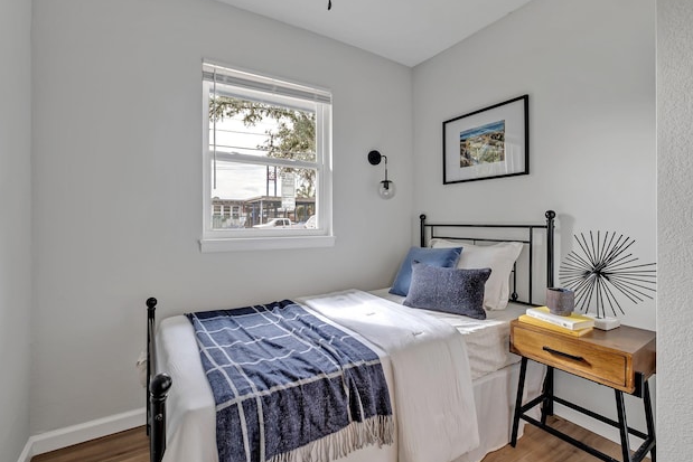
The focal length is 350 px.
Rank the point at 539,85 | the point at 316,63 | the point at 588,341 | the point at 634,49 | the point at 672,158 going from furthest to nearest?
1. the point at 316,63
2. the point at 539,85
3. the point at 634,49
4. the point at 588,341
5. the point at 672,158

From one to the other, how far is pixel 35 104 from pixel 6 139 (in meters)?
0.44

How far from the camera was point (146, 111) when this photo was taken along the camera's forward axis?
209 cm

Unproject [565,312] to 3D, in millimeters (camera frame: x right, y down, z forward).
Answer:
(1098, 410, 1768)

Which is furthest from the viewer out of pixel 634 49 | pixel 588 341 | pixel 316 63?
pixel 316 63

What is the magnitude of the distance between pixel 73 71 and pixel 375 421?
7.65ft

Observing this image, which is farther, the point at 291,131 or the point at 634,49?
the point at 291,131

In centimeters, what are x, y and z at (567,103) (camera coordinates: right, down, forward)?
(134, -77, 215)

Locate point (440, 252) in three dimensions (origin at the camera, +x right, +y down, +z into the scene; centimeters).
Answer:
(68, 15, 254)

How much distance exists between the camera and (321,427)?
1.27m

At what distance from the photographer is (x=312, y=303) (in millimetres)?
2290

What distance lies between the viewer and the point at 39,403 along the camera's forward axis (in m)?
1.85

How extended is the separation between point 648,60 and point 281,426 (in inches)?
94.7

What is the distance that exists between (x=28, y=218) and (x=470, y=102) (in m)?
2.90

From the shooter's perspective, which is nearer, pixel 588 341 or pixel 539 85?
pixel 588 341

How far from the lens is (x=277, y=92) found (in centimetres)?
255

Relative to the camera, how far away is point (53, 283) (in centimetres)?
187

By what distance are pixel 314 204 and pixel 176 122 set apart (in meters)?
1.11

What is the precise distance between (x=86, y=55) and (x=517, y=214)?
9.14 feet

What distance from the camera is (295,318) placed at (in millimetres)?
2025

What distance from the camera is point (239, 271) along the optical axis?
240 centimetres

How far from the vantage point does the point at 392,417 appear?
1433 mm

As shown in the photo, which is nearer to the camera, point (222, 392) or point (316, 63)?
point (222, 392)
